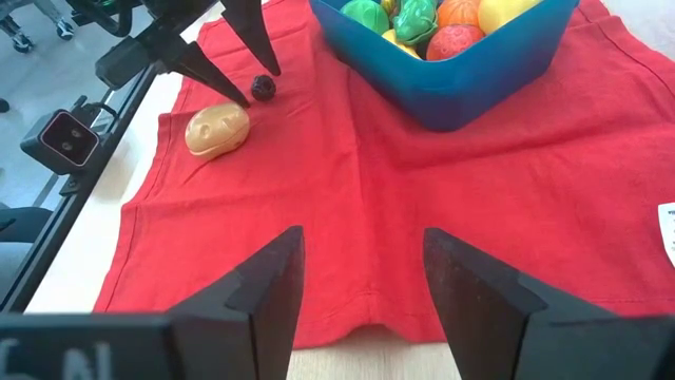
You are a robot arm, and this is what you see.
Query: What's the depth to the spot at pixel x=643, y=181 in inches? Format: JSON
Result: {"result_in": 7.1}
Query: At what distance from the camera does the spot at pixel x=35, y=132 appear in inches? Format: JSON
Result: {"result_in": 12.1}
Query: Find the depth of the spot at pixel x=612, y=109. Measure in inches. Format: JSON
Result: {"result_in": 8.4}
Query: Looking at this photo, what's the depth of the spot at pixel x=575, y=133 in inches? Format: JSON
Result: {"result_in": 8.3}
